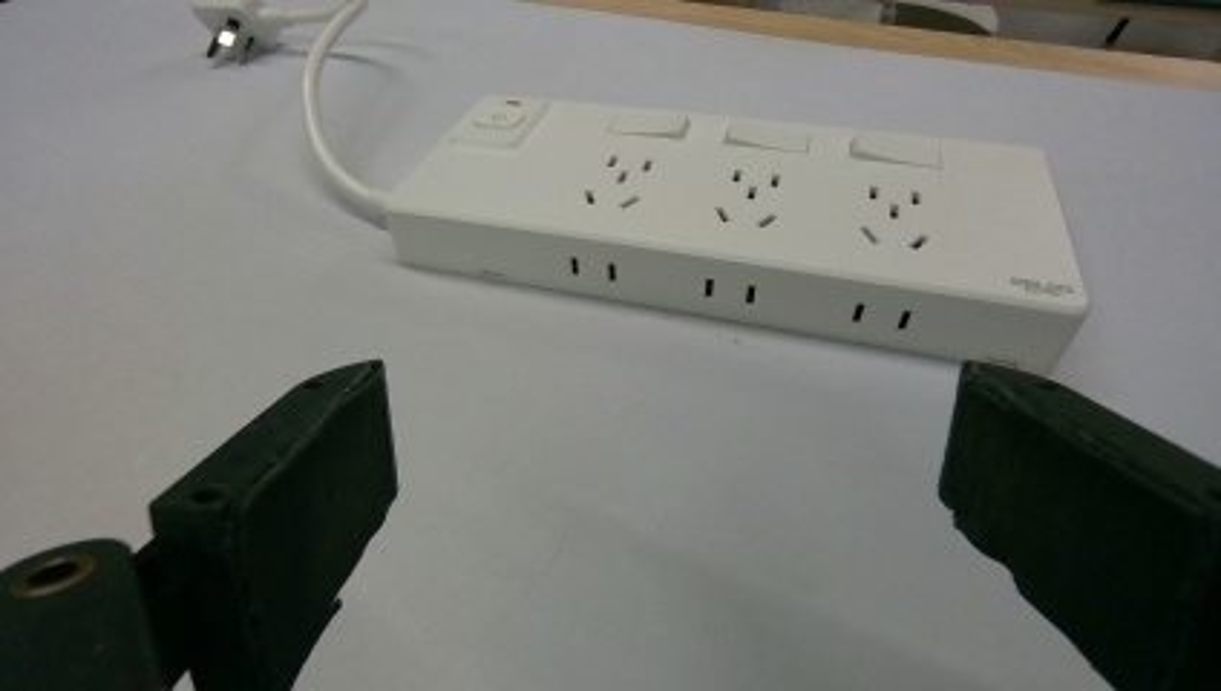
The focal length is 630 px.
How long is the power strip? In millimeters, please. around 211mm
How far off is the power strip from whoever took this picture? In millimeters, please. around 195mm
